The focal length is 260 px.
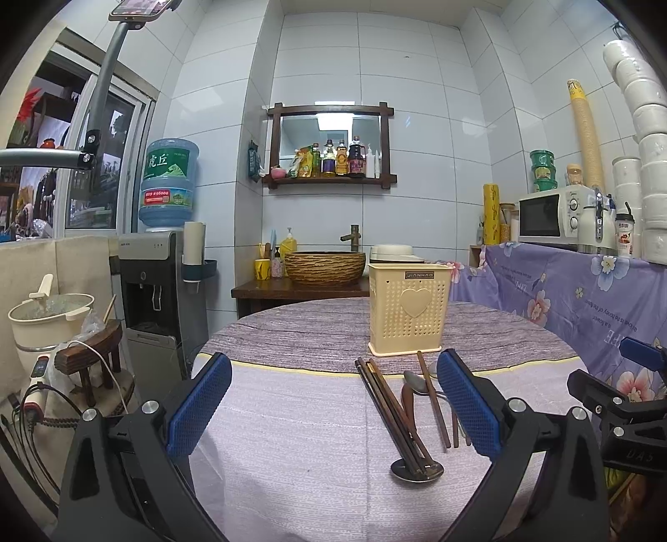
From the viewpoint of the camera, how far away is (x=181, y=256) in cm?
87.5

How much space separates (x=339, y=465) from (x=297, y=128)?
1656 mm

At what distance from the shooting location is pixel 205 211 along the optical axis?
1.060 metres

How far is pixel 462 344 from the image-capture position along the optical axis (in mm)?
453

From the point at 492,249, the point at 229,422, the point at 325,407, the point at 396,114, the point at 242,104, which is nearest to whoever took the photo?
the point at 229,422

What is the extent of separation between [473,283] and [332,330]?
0.743 m

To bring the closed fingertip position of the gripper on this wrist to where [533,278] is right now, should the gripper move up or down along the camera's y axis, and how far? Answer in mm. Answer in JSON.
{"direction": "up", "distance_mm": 41}

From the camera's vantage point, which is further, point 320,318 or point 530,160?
point 530,160

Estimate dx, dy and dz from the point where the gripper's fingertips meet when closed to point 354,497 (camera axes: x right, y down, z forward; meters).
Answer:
(0.016, 0.138, 0.018)

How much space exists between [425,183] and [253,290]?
114.9 cm

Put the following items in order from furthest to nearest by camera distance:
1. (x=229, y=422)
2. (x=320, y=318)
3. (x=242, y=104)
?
(x=242, y=104), (x=320, y=318), (x=229, y=422)

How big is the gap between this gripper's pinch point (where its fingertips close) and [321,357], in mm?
309

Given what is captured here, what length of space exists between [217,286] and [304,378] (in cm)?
91.4

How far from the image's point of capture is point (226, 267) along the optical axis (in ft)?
3.597

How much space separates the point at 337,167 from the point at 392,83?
779 mm

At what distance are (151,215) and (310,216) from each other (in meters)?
0.879

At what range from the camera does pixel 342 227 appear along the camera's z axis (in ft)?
4.780

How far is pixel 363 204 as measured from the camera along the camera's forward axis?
56.51 inches

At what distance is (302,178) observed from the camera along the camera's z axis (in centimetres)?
133.5

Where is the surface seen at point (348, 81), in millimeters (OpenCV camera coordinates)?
(93, -1303, 1315)

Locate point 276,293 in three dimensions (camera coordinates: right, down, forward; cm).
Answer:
(-23.9, 5.7, 103.9)

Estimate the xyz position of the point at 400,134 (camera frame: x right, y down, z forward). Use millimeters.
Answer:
(409, -896, 1364)

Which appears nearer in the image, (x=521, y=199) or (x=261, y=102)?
(x=521, y=199)

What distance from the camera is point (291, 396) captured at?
0.994 ft

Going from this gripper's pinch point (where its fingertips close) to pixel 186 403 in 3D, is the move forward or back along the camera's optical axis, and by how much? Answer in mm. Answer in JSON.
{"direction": "back", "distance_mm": 62}

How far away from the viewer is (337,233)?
1462 mm
